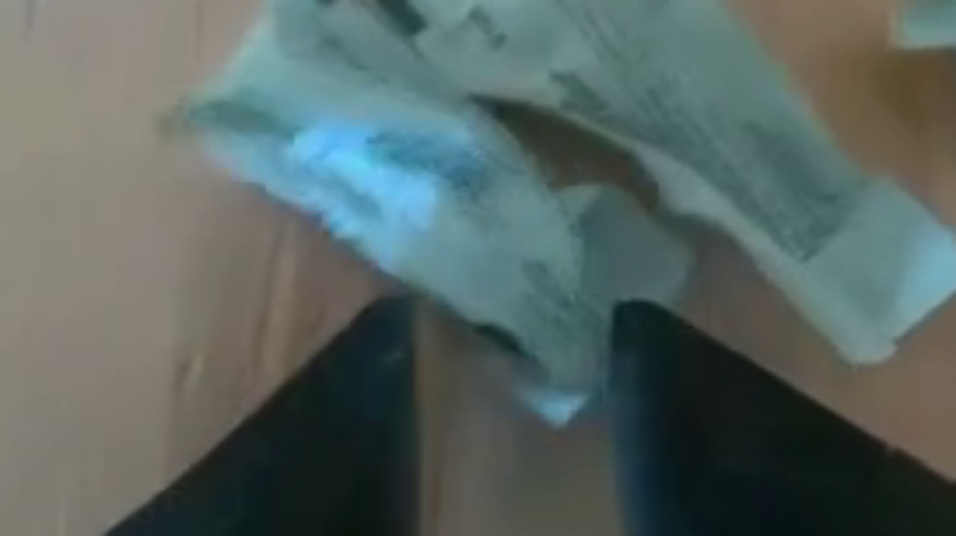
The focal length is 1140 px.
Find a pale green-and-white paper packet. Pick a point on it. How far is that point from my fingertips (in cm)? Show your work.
Where the fingertips would meet: pixel (521, 349), depth ≈ 11.0 cm
Pale green-and-white paper packet: pixel (330, 120), depth ≈ 11.0 cm
Ahead = object depth - fingertip depth = 11.0 - 11.0 = 0.0 cm
Right of the fingertips ≈ -1.8 cm
Down from the fingertips ≈ -2.2 cm
Straight-line distance = √(ahead² + right² + down²) = √(0.0² + (-1.8)² + (-2.2)²) = 2.8 cm
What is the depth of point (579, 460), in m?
0.114
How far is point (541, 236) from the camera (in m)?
0.110
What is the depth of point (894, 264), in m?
0.116
